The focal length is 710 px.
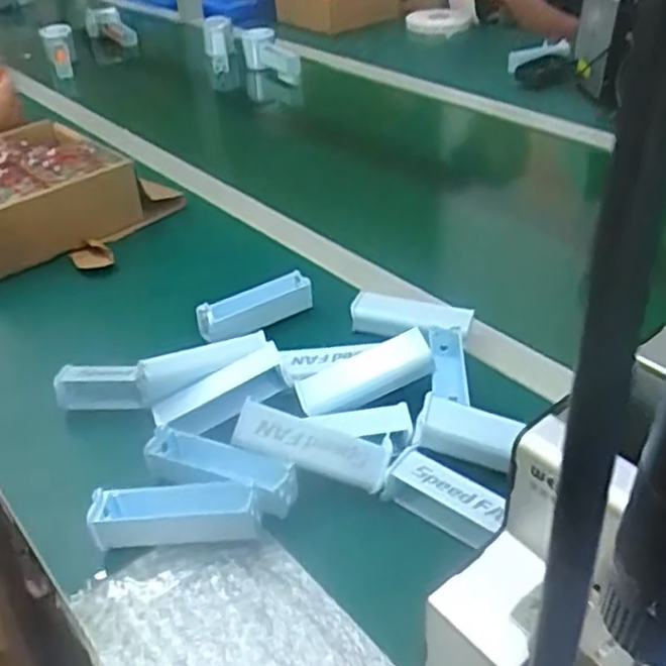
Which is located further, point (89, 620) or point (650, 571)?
point (89, 620)

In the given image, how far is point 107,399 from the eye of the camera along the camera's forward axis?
1.795ft

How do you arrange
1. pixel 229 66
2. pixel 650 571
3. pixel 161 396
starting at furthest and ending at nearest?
1. pixel 229 66
2. pixel 161 396
3. pixel 650 571

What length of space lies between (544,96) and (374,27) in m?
0.393

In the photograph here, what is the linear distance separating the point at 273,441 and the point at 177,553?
0.090 metres

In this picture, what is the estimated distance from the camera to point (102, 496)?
43.9 centimetres

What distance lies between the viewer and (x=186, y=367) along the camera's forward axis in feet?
1.719

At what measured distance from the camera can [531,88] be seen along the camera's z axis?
1094 millimetres

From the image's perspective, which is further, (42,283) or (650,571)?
(42,283)

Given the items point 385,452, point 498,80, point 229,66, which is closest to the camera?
point 385,452

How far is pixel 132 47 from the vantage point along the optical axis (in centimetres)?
139.4

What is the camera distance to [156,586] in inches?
16.62

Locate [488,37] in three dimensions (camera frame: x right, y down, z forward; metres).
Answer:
(0.254, -0.481, 1.154)

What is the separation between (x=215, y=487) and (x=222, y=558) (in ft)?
0.140

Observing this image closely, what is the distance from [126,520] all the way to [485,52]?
37.05 inches

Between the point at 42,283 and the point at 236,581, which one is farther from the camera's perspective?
the point at 42,283

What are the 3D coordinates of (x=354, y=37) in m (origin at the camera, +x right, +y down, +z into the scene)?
(0.041, -0.562, 1.347)

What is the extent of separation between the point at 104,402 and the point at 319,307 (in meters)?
0.205

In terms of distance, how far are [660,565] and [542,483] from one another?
0.131 metres

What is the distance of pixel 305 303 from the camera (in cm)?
62.9

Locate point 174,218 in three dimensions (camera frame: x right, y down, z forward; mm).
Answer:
(-181, -131, 806)

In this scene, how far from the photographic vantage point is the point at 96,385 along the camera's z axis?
54.6cm

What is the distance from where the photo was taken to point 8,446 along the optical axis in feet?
1.811
